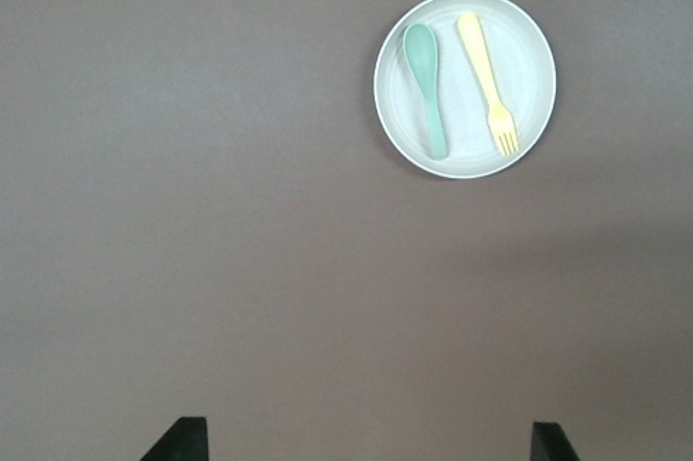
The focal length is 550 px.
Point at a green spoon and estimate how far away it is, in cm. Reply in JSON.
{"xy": [420, 45], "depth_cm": 59.9}
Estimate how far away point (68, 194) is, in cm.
64.9
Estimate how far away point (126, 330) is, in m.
0.685
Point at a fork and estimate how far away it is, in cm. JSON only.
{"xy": [502, 126], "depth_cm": 62.1}
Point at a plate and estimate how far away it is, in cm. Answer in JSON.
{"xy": [518, 45], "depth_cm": 60.9}
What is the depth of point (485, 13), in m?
0.601
